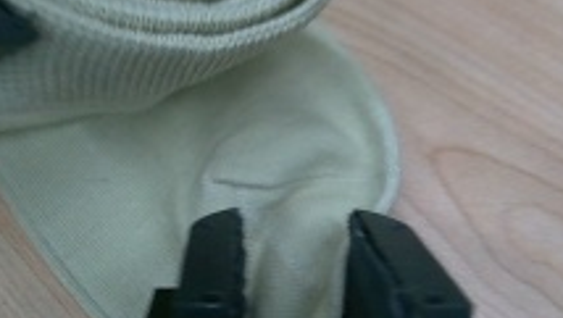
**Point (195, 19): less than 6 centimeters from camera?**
No

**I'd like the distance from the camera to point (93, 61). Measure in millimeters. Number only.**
89

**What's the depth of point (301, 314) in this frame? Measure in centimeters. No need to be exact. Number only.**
9

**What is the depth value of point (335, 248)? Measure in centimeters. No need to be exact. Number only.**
10

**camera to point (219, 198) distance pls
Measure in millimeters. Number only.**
103

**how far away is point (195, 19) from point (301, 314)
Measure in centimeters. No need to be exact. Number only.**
5

